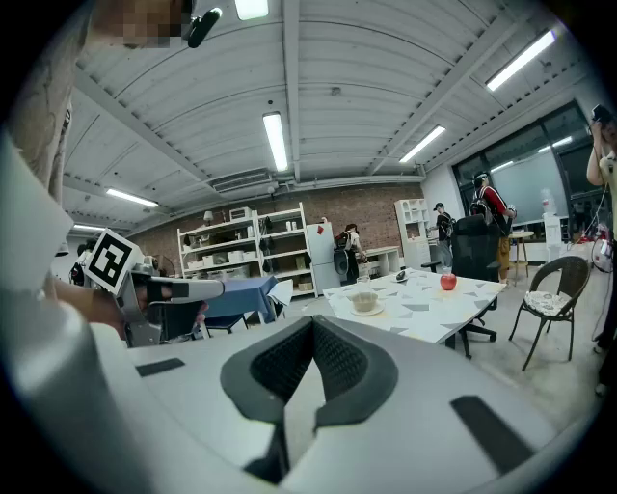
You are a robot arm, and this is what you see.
The distance from the camera to the spot at pixel (399,178) is 353 cm.
From the lens, the spot at pixel (306,304) is about 267 cm away.
The distance from the camera to the spot at pixel (262,164) is 268 cm.
The distance from the camera to the spot at pixel (256,256) is 300 cm.
The real-world distance between the spot at pixel (274,263) and the spot at pixel (399,178) is approximately 396 cm.
In this image, the depth of the spot at pixel (268,206) is roughly 357 cm.
The direct distance between the spot at pixel (262,164) and the spot at pixel (220,165) works out to 86 cm.
